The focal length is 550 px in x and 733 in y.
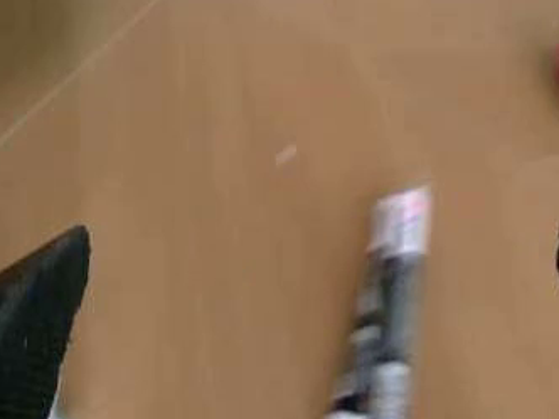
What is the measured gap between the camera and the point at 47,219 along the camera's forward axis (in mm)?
451

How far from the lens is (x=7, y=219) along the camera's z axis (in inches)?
17.50

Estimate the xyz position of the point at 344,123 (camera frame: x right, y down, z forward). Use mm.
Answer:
(66, -66, 567)

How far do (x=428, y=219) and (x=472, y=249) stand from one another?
4.5 cm

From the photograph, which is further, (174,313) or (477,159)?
(477,159)

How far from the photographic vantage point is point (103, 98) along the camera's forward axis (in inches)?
20.87

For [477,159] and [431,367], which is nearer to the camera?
[431,367]

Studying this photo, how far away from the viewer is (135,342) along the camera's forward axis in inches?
16.05

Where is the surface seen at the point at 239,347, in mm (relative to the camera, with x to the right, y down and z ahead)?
(-32, 81, 420)

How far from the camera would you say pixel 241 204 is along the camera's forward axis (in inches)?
19.33

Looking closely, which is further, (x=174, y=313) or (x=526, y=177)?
(x=526, y=177)

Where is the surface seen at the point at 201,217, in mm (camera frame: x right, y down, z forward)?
(-70, 6, 476)

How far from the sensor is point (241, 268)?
0.457 meters

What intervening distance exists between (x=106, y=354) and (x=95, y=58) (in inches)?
10.28

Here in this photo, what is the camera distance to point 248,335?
1.399ft

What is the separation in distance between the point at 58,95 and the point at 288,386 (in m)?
0.311

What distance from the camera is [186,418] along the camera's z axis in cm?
38.5

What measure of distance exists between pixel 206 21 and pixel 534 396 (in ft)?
1.429

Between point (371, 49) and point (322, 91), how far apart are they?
0.293ft

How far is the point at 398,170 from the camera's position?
0.543 m

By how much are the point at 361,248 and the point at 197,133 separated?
0.177 metres
